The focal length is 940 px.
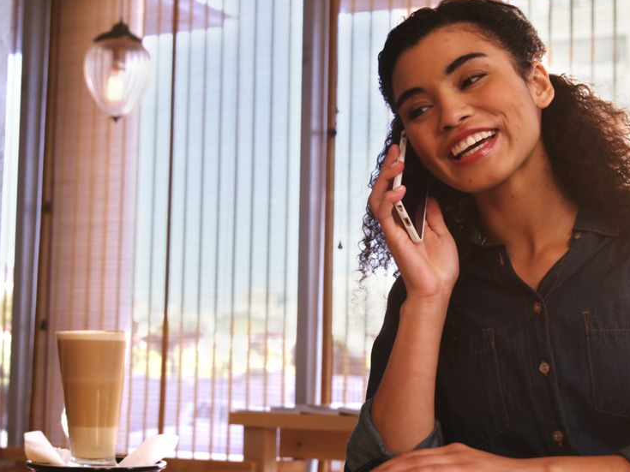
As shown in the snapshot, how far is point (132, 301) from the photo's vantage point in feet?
17.6

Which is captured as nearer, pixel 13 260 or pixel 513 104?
pixel 513 104

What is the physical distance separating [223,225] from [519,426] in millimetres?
3797

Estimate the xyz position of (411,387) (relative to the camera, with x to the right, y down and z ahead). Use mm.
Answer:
(147, 230, 1415)

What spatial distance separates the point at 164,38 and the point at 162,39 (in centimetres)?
1

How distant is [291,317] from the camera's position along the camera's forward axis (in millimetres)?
4863

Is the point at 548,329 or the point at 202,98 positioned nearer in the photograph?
the point at 548,329

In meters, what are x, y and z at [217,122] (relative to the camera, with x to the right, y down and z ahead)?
(-0.53, -0.62, 5.14)

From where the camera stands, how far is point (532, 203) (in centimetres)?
151

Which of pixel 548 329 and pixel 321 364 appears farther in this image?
pixel 321 364

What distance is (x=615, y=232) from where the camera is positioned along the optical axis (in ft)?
4.70

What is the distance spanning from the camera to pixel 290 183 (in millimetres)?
4926

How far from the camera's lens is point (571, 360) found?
4.52ft

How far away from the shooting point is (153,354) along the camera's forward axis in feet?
17.2

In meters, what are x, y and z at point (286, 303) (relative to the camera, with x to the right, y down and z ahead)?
(-0.15, 0.35, 4.88)

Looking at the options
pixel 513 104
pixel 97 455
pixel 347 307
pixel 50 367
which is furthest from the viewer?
pixel 50 367

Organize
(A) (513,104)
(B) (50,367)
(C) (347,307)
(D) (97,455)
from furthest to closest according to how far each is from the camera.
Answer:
(B) (50,367) > (C) (347,307) > (A) (513,104) > (D) (97,455)

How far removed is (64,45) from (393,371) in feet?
15.8

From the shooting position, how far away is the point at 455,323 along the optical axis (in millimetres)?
1508

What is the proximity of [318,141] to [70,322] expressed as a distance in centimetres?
189

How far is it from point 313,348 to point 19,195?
215 centimetres

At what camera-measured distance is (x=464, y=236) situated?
1584 mm

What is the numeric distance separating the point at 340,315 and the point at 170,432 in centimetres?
121
